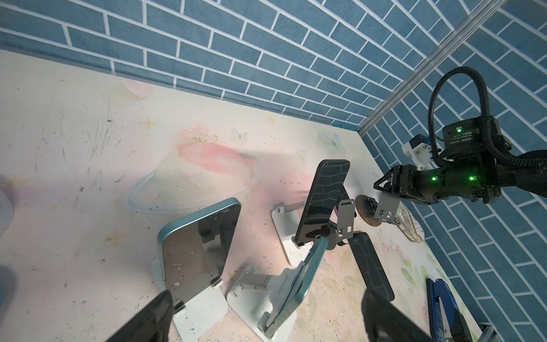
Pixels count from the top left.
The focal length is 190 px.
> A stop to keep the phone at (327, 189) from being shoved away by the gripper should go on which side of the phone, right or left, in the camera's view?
right
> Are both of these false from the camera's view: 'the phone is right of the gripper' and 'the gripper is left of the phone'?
no
